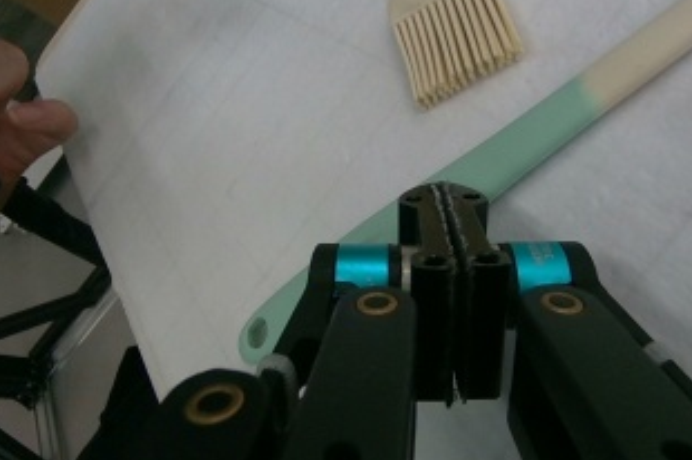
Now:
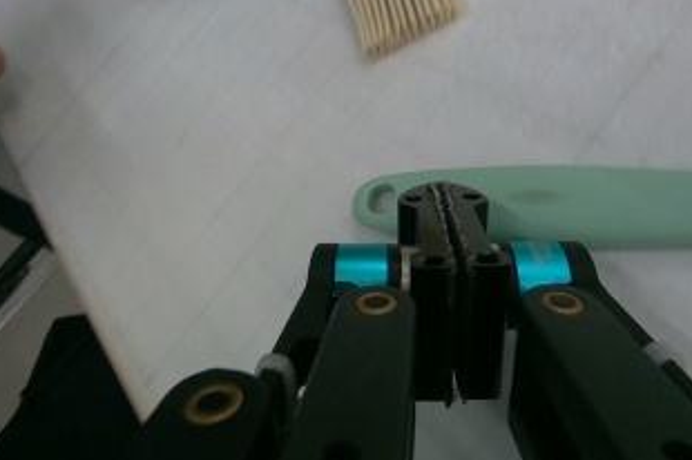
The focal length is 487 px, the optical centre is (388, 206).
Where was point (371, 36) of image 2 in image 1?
[422, 84]
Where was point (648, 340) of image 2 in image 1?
on the gripper
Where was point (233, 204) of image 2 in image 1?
[280, 266]
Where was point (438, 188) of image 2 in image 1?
on the gripper
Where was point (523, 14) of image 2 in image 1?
[598, 55]
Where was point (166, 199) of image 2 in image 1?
[216, 255]
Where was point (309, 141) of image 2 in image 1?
[357, 200]
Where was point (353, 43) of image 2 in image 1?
[404, 89]
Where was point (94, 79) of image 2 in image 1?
[152, 121]
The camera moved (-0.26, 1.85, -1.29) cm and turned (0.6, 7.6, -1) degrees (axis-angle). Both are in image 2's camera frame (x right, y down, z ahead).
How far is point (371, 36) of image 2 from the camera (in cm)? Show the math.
Same point in image 1: (422, 84)
Lens distortion: small
With the camera's turn undone = (422, 84) rotated by (-0.6, -7.6, 1) degrees = (359, 90)
Shift in y = 90 - 36 = 54 px
Pixels from centre = 90 - 206 = -116 px
Depth = (focal length * move down - pixels from centre * move ahead) / shift = (487 * 1.85 - (-116) * (-1.29)) / 54 = (900.95 - 149.64) / 54 = 751.31 / 54 = 13.9 cm
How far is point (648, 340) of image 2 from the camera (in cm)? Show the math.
Same point in image 1: it moves with the camera, so can't triangulate
Estimated depth ~ 6.4 cm
